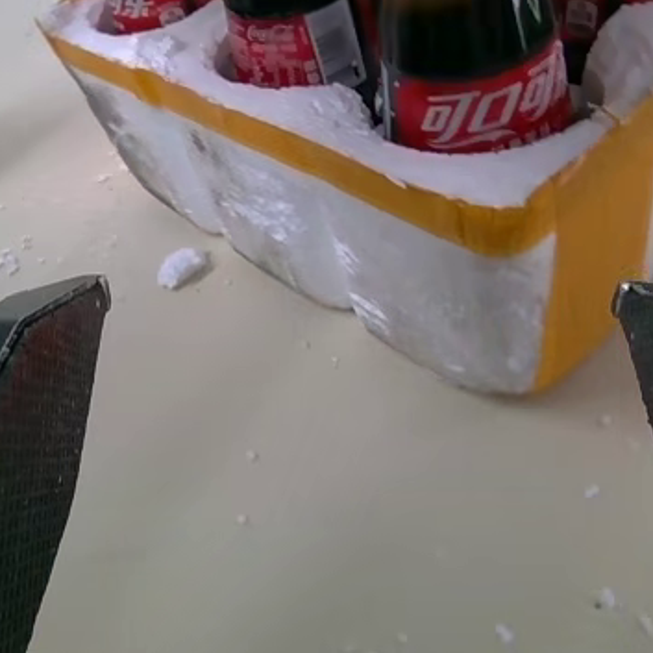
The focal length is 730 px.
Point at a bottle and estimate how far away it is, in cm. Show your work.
Pixel: (476, 84)
Edges: (384, 64), (557, 36)
Apparent span = √((557 − 384)² + (64 − 36)²) = 175 px
Real span ≈ 4.3 cm
Depth = focal length × real span ÷ apparent span = 730 × 4.3 ÷ 175 = 17.9 cm
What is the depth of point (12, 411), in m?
0.071
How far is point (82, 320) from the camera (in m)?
0.094
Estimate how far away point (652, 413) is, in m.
0.095
